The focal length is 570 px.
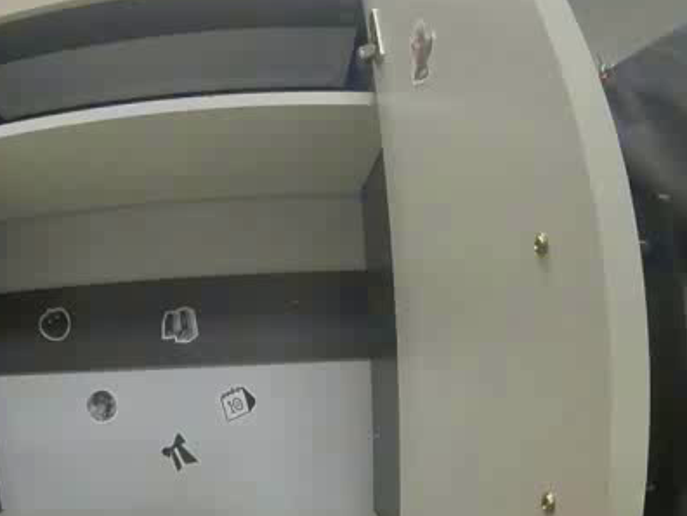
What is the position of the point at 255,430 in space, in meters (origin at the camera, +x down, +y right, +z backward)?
(0.233, -0.105, -0.626)

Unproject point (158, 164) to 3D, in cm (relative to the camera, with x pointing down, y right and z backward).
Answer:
(-12.4, -19.4, -57.3)

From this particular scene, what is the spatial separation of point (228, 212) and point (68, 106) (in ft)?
1.012

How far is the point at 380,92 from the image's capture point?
1.479 ft

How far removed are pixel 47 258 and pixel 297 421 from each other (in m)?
0.412

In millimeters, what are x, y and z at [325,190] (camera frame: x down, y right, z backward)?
(-100, -22, -704)

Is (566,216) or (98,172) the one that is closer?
(566,216)

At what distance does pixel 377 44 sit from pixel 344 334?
1.292ft

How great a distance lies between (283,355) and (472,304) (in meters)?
0.448

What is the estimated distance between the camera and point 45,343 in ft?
2.054

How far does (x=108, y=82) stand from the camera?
2.196 feet

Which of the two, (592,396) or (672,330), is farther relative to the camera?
(672,330)

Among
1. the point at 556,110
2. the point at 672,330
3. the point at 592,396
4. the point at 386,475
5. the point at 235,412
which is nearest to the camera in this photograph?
the point at 592,396

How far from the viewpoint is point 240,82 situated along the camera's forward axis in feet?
2.369

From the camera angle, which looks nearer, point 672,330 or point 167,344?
point 167,344

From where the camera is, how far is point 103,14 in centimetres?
51.8

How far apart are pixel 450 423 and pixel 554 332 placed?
0.406ft

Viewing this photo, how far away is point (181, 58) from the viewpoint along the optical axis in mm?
643

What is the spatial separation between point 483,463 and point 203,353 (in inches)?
19.29

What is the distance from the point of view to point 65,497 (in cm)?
57.0

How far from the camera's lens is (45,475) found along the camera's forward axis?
0.575m

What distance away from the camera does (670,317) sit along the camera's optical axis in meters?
0.926

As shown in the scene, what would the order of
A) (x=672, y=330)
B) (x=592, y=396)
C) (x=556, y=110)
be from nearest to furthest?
1. (x=592, y=396)
2. (x=556, y=110)
3. (x=672, y=330)
